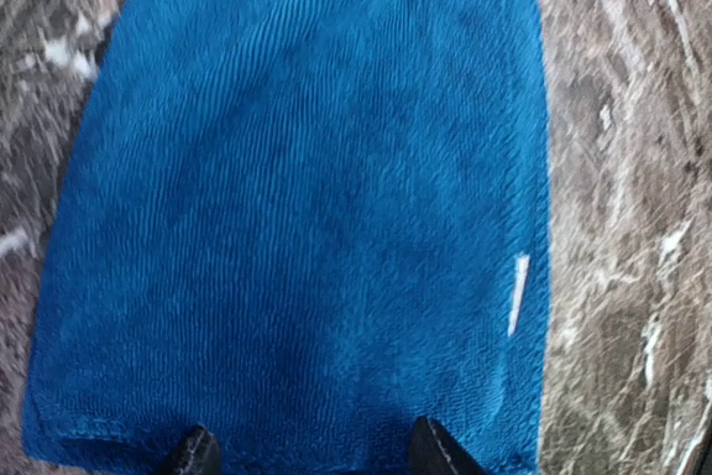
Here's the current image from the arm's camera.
> how much further forward from fingertips to the blue towel at (300, 229)
Give it in cm. No need to be exact.
Looks like 4 centimeters.
> In the wrist-mounted camera's picture, how far above or below the tool's aim does the blue towel at (300, 229) appear (cm)? No need to be exact.
Jog 4 centimeters up.
